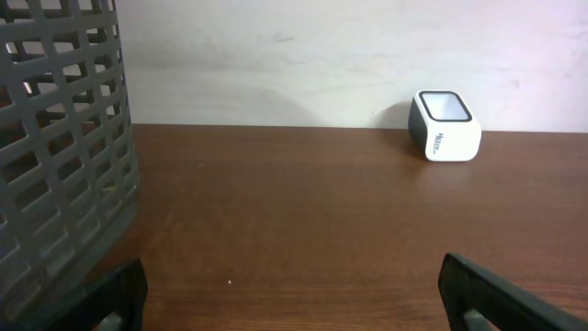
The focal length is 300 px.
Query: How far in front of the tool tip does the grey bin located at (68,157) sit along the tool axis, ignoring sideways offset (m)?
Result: 0.140 metres or so.
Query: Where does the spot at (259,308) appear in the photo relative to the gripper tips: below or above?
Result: The spot at (259,308) appears below the gripper tips in the photo.
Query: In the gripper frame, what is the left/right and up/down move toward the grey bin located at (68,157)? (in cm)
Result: Go 17.8 centimetres to the left and 2.4 centimetres down.
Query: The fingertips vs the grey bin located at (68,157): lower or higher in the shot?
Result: The fingertips are lower in the shot.
